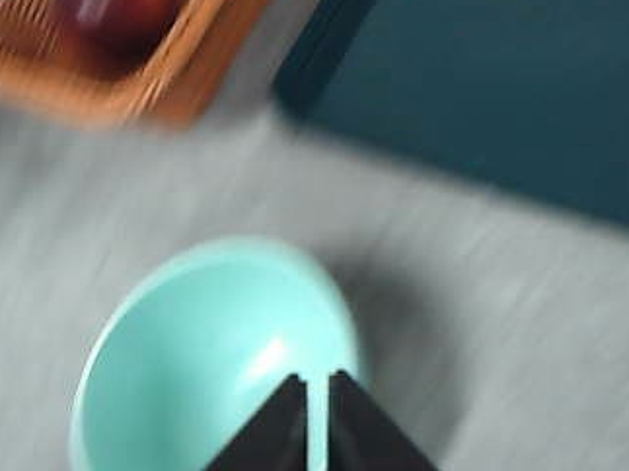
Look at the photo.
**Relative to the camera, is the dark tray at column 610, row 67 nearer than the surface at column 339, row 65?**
yes

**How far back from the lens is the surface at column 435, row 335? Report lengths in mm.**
Somewhere near 362 millimetres.

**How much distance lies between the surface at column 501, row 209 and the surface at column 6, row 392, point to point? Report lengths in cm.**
About 26.1 centimetres apart.

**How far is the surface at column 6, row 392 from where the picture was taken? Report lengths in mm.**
Estimated at 447 millimetres.

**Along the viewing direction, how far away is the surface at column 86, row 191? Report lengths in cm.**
Looks like 48.6 centimetres.

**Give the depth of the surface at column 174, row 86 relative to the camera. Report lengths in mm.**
438 millimetres or so.

